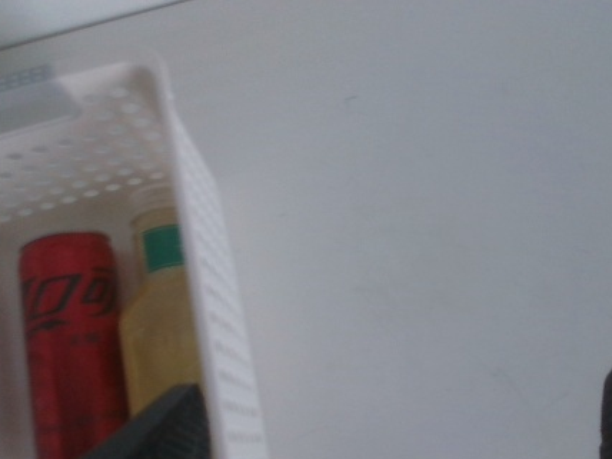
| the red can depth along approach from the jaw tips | 221 millimetres. |
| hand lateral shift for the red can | 181 millimetres to the left. |
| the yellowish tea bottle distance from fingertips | 278 millimetres. |
